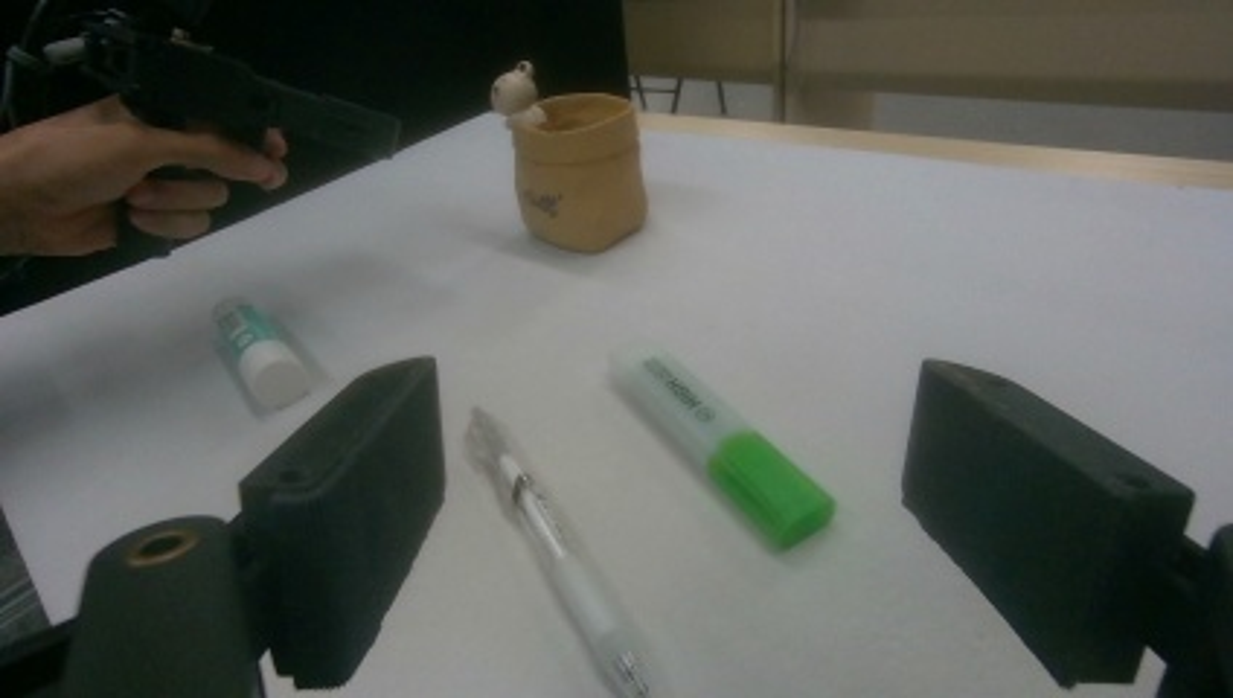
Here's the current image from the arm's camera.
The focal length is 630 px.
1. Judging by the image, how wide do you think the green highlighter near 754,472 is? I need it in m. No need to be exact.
around 0.02 m
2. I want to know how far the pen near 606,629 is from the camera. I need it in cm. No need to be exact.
around 19 cm
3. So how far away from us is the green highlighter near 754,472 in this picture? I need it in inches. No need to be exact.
around 8 in
